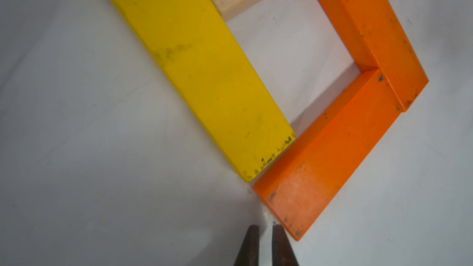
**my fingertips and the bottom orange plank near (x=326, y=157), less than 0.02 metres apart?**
No.

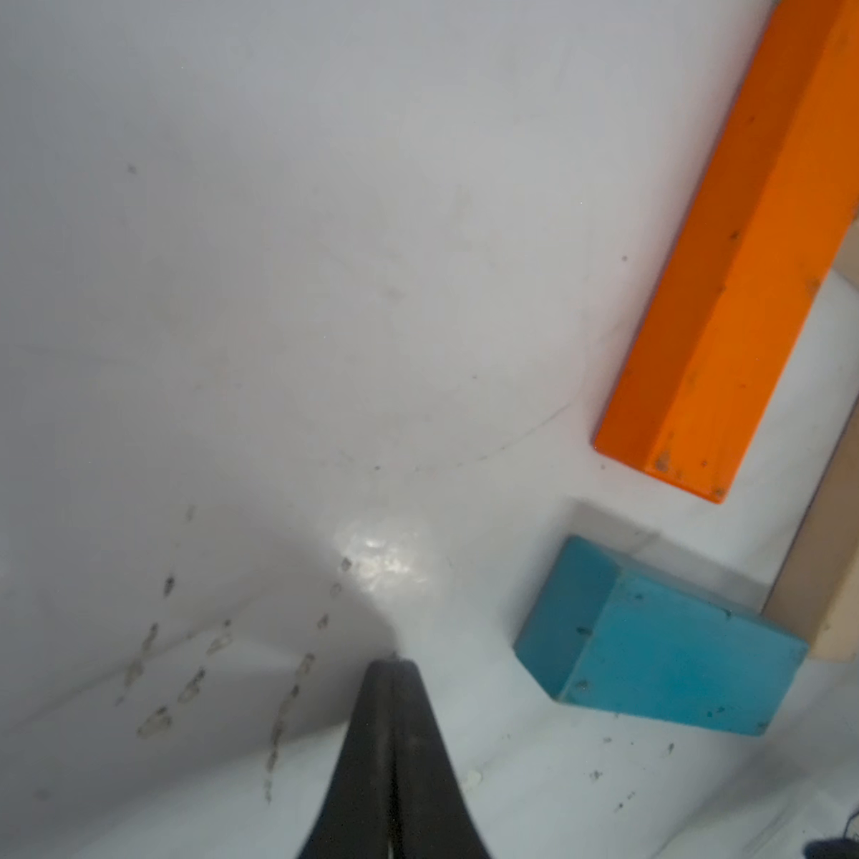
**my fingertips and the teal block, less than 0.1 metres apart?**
Yes.

